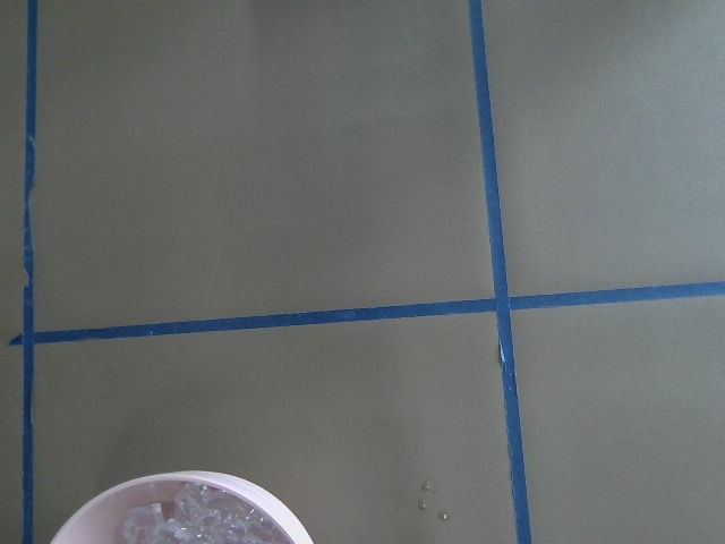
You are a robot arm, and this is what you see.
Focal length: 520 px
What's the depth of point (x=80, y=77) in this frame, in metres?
0.474 metres
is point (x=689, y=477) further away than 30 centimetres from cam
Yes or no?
yes
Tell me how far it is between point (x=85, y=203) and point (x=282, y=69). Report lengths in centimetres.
20.9 centimetres
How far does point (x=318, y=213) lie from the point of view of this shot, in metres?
0.435 metres
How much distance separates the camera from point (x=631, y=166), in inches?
16.0 inches
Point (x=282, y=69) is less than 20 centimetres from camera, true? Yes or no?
no
